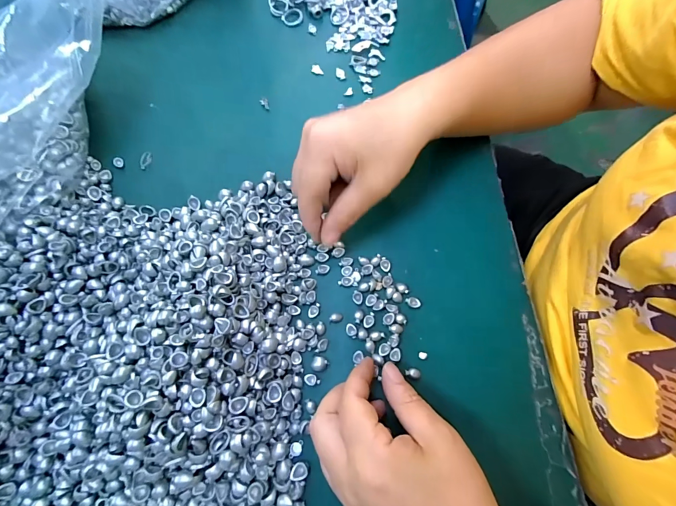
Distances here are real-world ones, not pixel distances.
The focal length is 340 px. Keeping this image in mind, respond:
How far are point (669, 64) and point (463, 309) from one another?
198 mm

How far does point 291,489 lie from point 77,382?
0.159 metres

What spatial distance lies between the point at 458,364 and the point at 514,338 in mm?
47

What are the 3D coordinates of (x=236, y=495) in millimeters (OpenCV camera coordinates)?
(-65, 155, 215)

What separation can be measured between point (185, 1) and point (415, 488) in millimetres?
487

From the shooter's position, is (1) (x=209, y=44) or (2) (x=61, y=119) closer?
(2) (x=61, y=119)

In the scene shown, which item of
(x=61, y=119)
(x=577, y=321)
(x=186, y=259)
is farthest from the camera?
(x=61, y=119)

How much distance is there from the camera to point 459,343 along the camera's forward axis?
0.249 meters

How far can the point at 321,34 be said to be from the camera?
1.130 feet

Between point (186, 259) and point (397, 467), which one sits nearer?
point (397, 467)

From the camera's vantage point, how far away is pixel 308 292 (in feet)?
0.860

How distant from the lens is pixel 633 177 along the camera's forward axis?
203 mm

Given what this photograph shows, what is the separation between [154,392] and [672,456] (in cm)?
27.2

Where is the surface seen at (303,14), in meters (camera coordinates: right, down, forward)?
(-0.036, -0.248, 0.350)

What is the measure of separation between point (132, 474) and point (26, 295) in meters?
0.144

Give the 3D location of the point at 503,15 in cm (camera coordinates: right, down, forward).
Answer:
(66.5, -95.8, 135.6)

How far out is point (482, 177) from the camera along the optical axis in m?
0.284

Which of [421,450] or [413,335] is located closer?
[421,450]

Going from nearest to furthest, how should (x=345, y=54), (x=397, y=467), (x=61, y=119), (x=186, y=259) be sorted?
1. (x=397, y=467)
2. (x=186, y=259)
3. (x=61, y=119)
4. (x=345, y=54)

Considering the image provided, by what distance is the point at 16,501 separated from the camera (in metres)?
0.225

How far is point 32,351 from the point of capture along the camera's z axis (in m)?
0.233

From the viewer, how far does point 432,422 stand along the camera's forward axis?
0.647ft

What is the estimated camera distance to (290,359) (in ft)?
0.803
